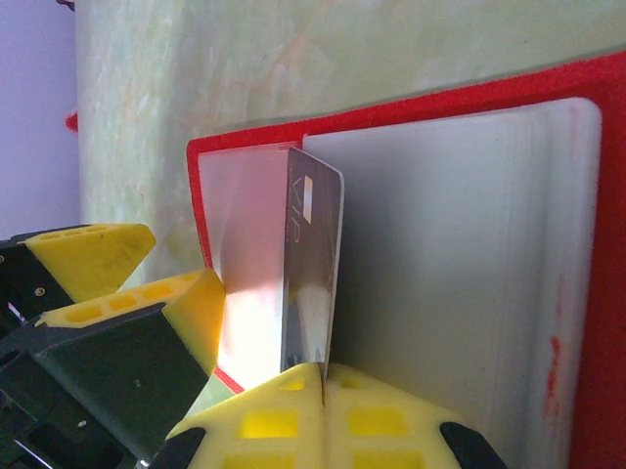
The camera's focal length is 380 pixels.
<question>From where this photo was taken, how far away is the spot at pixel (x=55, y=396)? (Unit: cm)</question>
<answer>Depth: 11.2 cm.</answer>
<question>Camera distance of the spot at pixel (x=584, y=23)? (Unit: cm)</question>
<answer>Roughly 6.3 cm from the viewpoint.</answer>
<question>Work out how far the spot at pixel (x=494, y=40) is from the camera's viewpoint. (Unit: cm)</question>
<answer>I'd estimate 7.4 cm.</answer>
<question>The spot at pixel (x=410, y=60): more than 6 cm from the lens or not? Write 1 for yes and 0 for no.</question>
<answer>1</answer>
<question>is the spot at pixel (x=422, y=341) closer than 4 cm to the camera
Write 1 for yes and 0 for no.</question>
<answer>0</answer>
